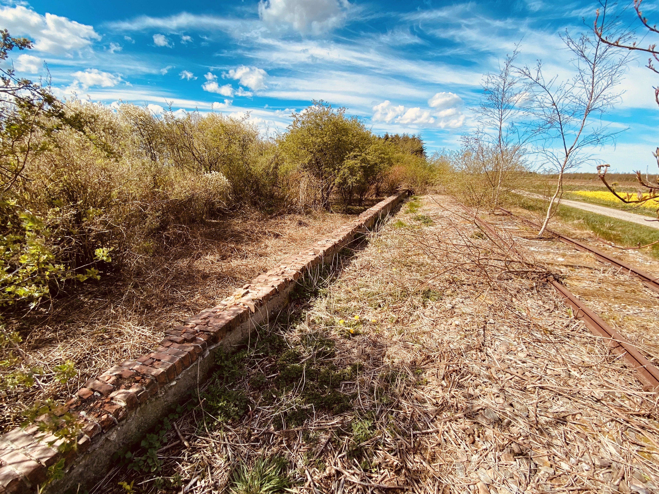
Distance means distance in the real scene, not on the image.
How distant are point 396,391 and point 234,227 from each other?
5.71 m

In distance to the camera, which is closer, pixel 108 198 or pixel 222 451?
pixel 222 451

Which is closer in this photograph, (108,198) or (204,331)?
(204,331)

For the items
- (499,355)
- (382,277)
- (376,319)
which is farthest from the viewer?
(382,277)

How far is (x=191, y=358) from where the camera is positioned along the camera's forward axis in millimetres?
2406

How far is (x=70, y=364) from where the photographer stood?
1.58m

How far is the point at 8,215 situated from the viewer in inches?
107

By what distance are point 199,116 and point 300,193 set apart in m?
4.02

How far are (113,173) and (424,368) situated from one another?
5.06 meters

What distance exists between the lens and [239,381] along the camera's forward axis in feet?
8.64

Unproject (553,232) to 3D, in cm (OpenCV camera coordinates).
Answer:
(617, -40, 770)

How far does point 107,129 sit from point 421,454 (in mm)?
10450

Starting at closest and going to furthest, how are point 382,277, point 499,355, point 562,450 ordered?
point 562,450 < point 499,355 < point 382,277

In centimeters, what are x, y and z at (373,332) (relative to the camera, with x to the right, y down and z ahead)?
(53, 101, 333)

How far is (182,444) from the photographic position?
2072 mm

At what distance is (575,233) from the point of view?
8211mm

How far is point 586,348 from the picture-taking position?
3.03m

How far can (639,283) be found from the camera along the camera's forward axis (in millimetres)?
4629

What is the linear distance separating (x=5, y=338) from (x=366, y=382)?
2.49m

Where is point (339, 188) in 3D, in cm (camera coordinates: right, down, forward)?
(42, -243, 1164)

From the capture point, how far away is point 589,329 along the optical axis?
10.9 ft

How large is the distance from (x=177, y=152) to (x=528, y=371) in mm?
9770
